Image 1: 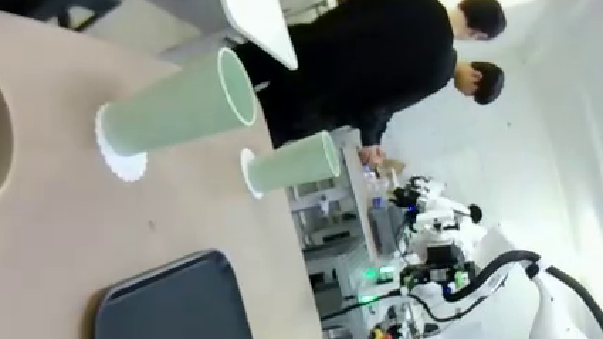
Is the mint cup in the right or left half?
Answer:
left
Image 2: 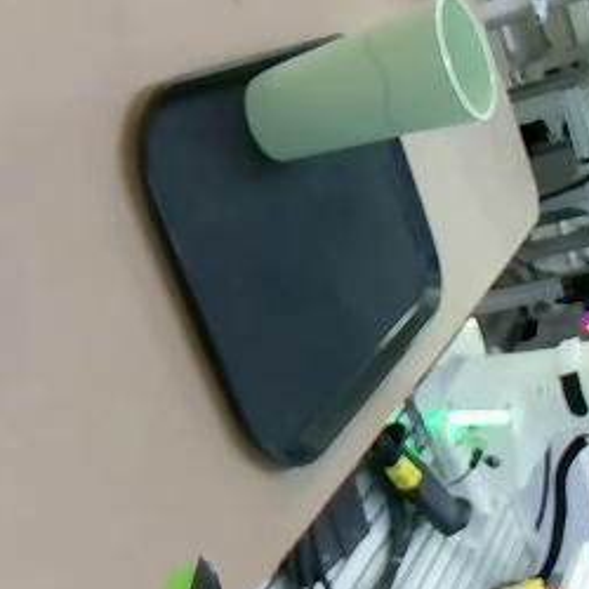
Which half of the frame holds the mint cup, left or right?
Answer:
right
